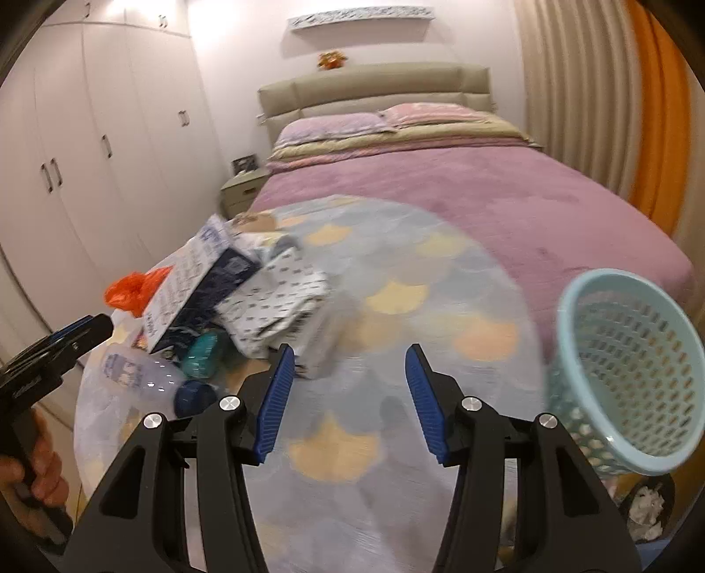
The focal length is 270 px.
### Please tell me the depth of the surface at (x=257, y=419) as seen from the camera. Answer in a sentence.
From the look of it, the surface at (x=257, y=419) is 68mm from the camera.

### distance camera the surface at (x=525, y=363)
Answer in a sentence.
From the look of it, the surface at (x=525, y=363) is 175mm from the camera.

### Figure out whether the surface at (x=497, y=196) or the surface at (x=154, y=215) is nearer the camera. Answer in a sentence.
Looking at the surface at (x=154, y=215) and the surface at (x=497, y=196), what sits nearer the lens is the surface at (x=497, y=196).

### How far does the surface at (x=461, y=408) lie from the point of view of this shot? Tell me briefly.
The surface at (x=461, y=408) lies at roughly 72mm from the camera.

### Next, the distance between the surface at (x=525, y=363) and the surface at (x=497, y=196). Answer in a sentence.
The 3D distance between the surface at (x=525, y=363) and the surface at (x=497, y=196) comes to 814mm.

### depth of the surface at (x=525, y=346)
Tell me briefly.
The depth of the surface at (x=525, y=346) is 186mm.

